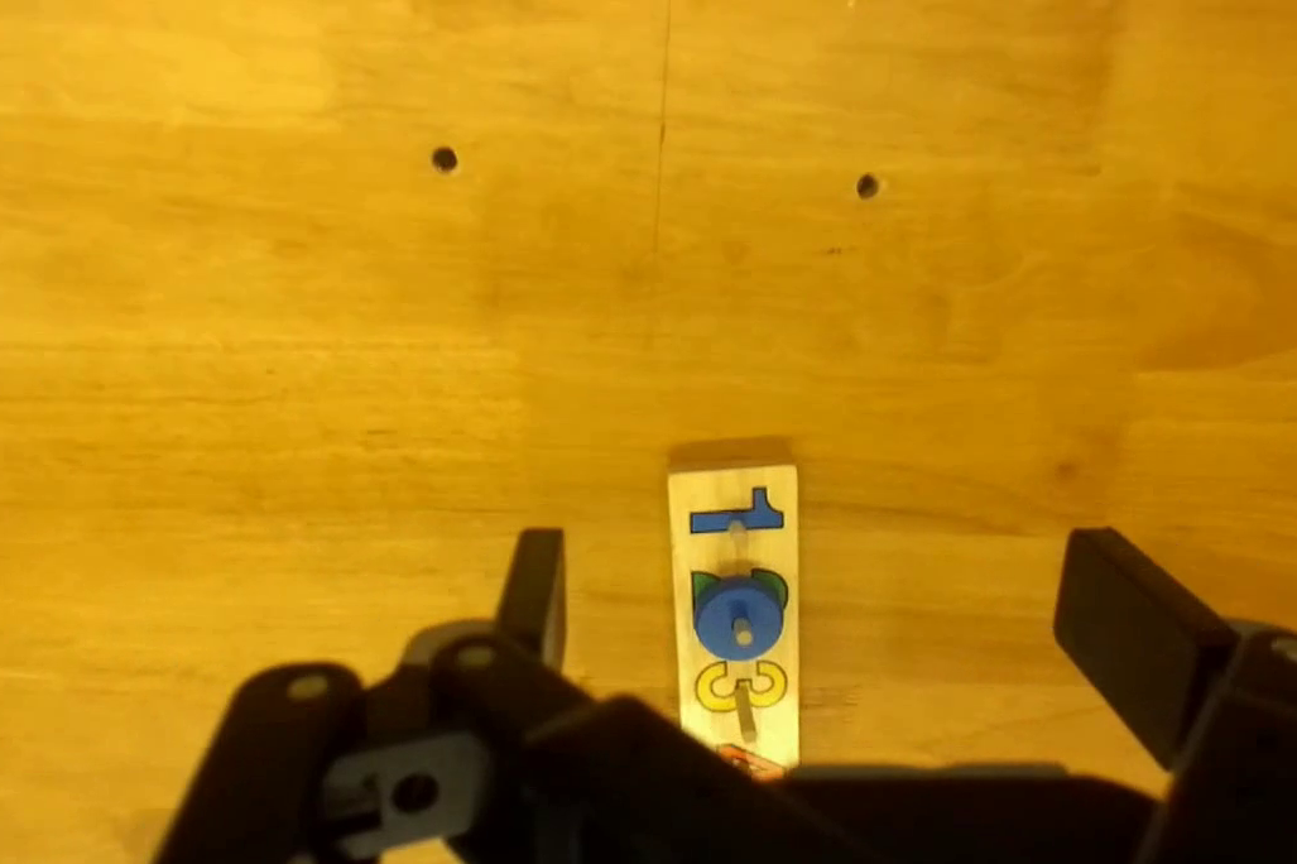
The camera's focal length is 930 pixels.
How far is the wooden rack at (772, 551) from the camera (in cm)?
40.5
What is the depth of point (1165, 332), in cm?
37.5
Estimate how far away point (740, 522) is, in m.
0.390
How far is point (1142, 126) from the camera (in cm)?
34.7
